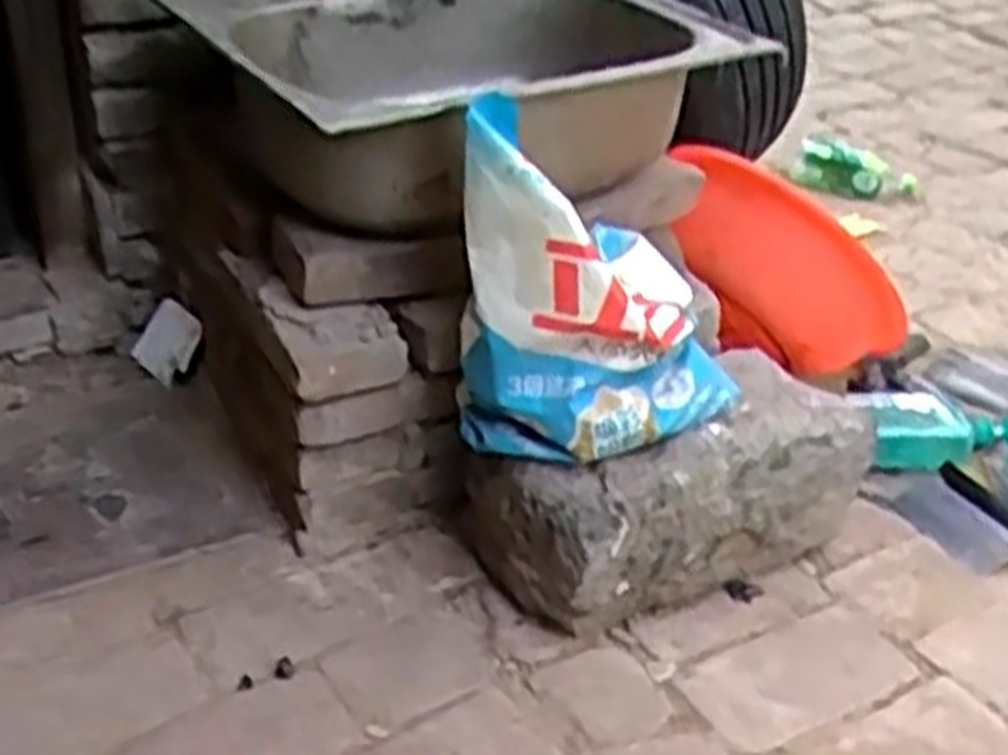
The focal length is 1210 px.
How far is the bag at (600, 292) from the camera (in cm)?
108.8
